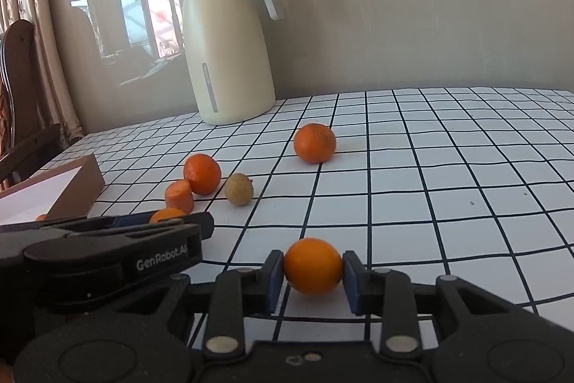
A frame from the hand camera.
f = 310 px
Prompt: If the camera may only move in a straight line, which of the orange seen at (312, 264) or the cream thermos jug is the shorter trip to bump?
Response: the orange

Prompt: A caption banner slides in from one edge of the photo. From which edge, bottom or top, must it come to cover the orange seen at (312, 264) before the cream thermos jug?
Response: bottom

